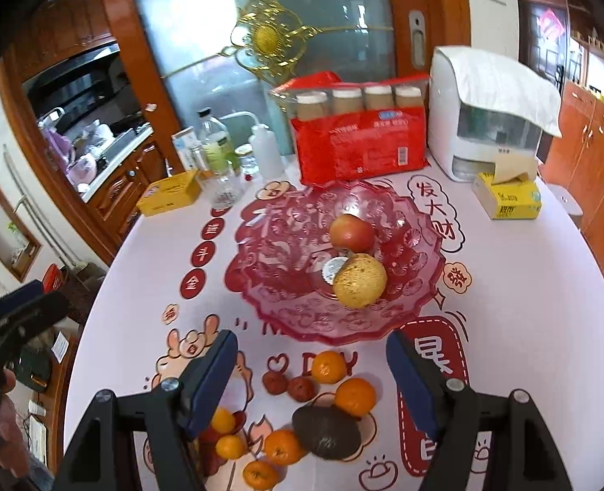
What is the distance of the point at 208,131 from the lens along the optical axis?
0.537 m

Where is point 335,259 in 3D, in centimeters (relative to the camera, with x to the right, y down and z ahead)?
(5.2, 2.1, 38.7)

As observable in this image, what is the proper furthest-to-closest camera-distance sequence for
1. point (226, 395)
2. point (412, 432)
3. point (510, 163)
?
point (510, 163) → point (226, 395) → point (412, 432)

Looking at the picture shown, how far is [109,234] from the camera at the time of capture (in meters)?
1.092

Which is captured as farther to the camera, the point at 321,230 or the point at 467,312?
the point at 321,230

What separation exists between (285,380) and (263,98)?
636 mm

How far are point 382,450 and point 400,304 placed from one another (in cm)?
17.7

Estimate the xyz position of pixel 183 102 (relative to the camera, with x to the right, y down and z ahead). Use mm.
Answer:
(-333, -409, 566)

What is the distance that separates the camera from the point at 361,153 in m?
0.469

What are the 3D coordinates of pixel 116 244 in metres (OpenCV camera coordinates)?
(-1.049, -0.030, 1.136)

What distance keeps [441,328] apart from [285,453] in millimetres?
247

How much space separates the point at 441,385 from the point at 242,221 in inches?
18.72

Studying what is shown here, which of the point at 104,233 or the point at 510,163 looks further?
the point at 104,233

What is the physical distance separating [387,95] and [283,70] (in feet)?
0.883

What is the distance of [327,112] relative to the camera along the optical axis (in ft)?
1.372

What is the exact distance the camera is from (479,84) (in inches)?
11.20

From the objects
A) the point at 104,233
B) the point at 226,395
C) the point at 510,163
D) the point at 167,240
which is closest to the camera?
the point at 226,395

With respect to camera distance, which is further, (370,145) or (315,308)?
(370,145)

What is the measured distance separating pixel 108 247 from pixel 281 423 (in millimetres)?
1338

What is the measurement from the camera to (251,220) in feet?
1.621

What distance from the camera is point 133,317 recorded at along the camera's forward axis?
1.272 feet

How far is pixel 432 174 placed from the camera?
19.70 inches

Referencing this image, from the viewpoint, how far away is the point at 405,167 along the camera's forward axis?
0.503m
